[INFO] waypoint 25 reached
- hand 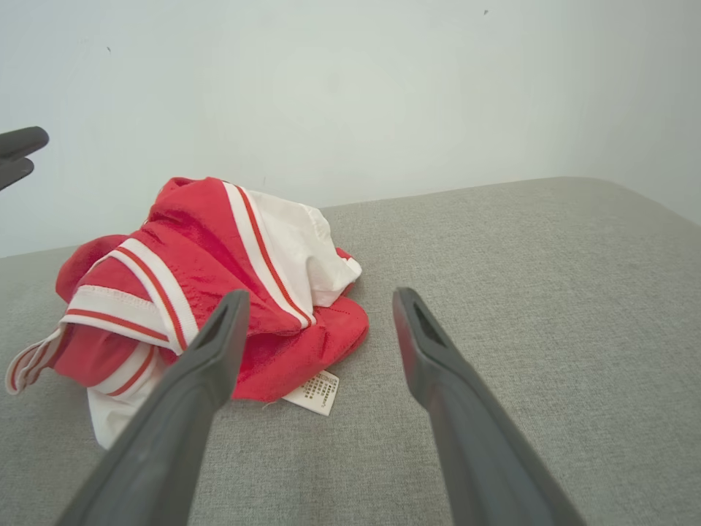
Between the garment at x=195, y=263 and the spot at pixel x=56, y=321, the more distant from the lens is the spot at pixel x=56, y=321.
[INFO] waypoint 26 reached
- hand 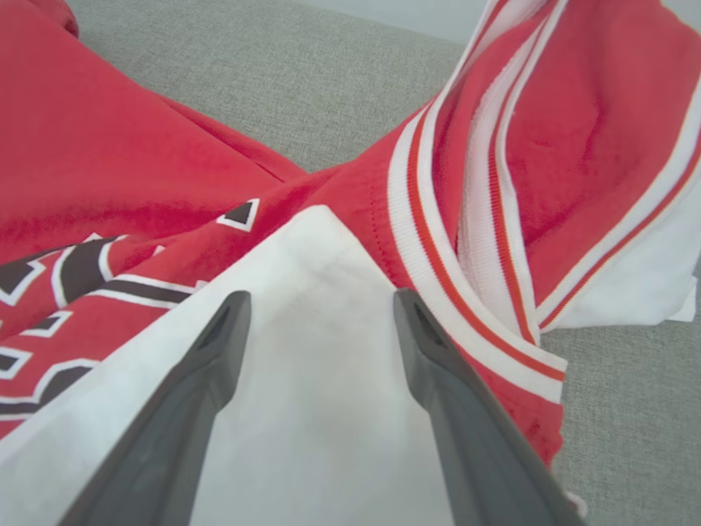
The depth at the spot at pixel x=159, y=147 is 6.0 inches.
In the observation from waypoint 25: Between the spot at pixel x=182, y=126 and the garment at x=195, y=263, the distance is 20.0 inches.
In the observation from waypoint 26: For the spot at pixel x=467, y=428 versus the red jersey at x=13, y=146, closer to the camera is the spot at pixel x=467, y=428.
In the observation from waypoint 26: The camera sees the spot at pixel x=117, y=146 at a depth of 5.9 inches.
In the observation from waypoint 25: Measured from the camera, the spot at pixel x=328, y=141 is 24.9 inches away.
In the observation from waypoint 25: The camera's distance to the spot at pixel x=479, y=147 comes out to 25.4 inches.
